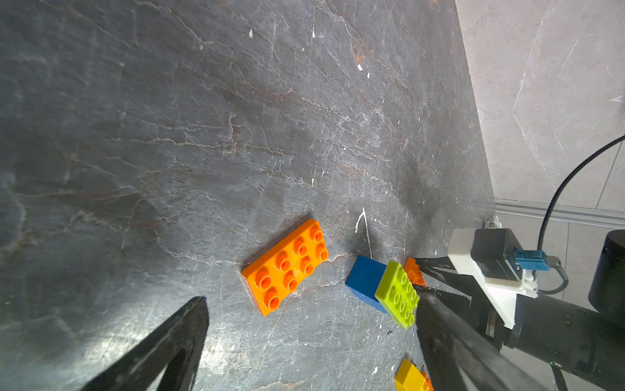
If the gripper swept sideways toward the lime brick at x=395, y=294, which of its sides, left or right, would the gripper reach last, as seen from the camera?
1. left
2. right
2. right
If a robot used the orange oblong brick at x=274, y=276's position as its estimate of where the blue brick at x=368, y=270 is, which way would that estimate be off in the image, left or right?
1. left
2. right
1. left
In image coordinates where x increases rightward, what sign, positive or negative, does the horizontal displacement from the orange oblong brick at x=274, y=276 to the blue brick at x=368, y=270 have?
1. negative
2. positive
2. positive
